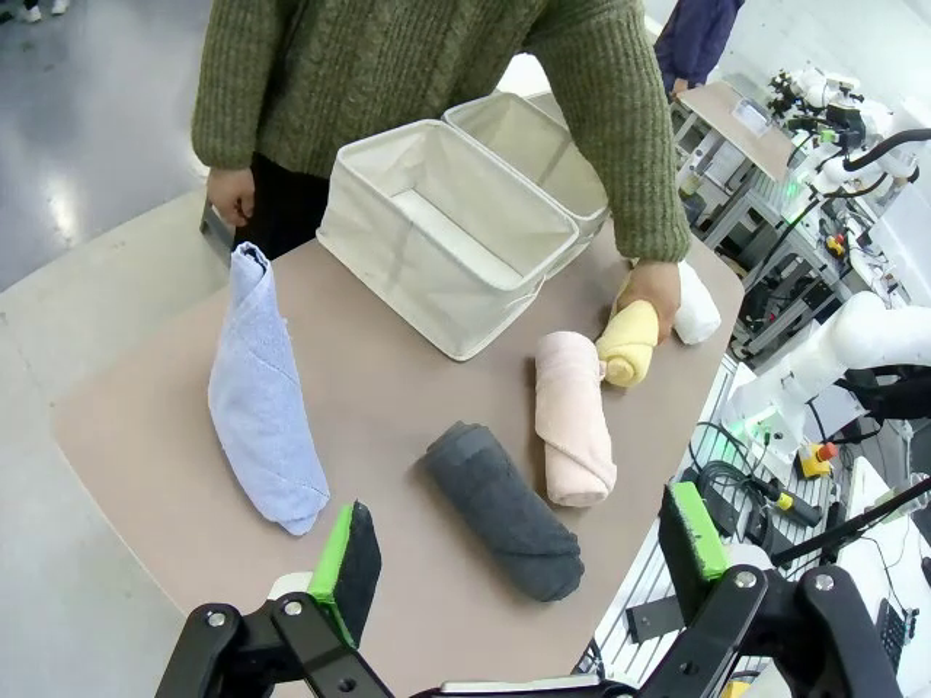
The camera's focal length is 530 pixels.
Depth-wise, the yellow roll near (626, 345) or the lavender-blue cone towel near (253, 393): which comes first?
Weighing the yellow roll near (626, 345) against the lavender-blue cone towel near (253, 393) for camera distance, the nearer is the lavender-blue cone towel.
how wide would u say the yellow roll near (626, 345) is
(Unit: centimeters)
The real width of the yellow roll near (626, 345) is roughly 7.4 centimeters.
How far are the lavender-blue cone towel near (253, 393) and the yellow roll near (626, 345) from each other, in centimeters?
The lavender-blue cone towel near (253, 393) and the yellow roll near (626, 345) are 48.1 centimeters apart.
